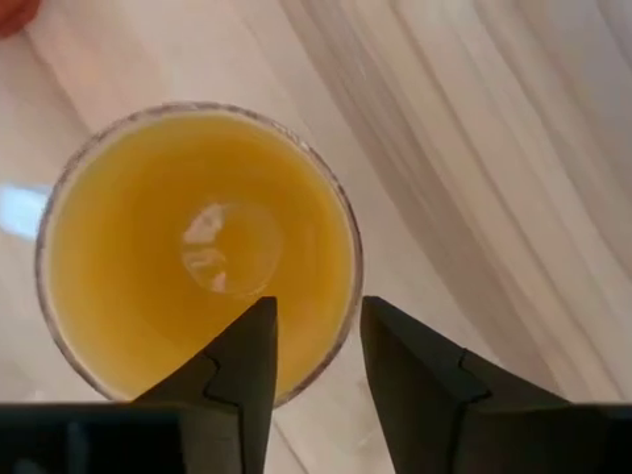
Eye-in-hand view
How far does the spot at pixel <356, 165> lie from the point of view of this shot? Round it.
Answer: Around 22 cm.
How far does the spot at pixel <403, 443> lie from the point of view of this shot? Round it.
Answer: Around 8 cm.
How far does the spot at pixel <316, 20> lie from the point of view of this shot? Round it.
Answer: Around 22 cm.
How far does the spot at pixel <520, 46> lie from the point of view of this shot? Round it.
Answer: Around 23 cm.
